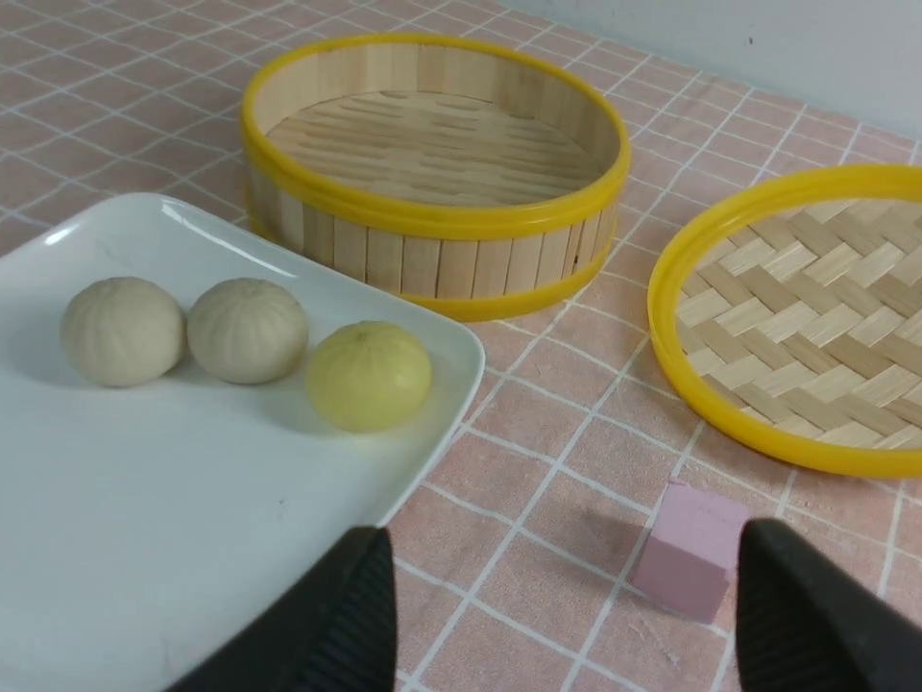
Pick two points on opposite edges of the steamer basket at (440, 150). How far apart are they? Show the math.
Physical size ≈ 22.2 cm
Edges: (245, 94), (613, 232)
Size in pixels = √((613 - 245)² + (232 - 94)²) = 393 px
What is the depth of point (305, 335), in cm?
40.7
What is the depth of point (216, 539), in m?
0.339
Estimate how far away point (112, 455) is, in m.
0.363
